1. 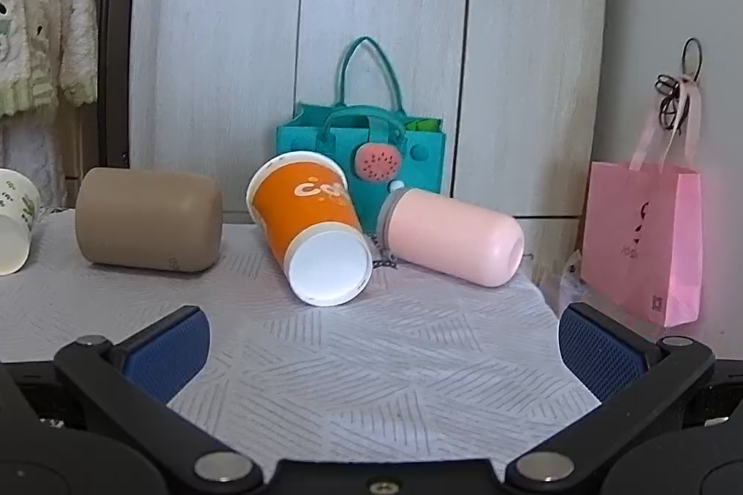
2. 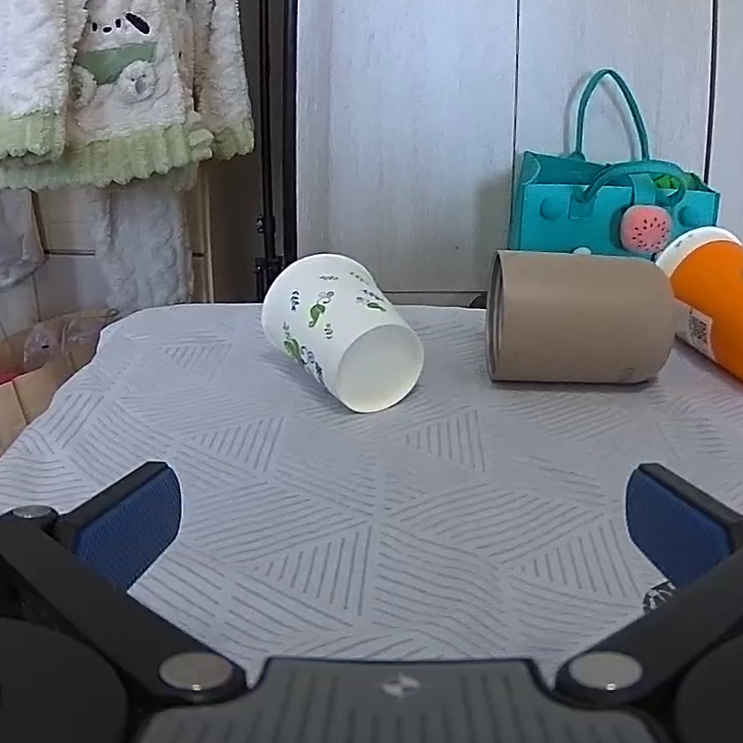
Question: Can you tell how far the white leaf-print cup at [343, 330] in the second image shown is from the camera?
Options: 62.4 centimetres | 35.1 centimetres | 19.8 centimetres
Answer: 35.1 centimetres

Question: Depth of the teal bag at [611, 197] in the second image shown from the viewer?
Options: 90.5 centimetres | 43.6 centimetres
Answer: 90.5 centimetres

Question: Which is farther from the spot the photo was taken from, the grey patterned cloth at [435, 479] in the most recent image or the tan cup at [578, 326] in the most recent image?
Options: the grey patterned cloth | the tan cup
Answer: the tan cup

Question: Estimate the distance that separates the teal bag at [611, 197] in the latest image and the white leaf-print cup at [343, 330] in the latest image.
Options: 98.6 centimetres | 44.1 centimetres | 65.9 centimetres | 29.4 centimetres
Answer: 65.9 centimetres

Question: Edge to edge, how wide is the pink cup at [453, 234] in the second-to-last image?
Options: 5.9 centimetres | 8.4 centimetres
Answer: 5.9 centimetres

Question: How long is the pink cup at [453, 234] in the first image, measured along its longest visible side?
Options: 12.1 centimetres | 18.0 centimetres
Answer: 12.1 centimetres

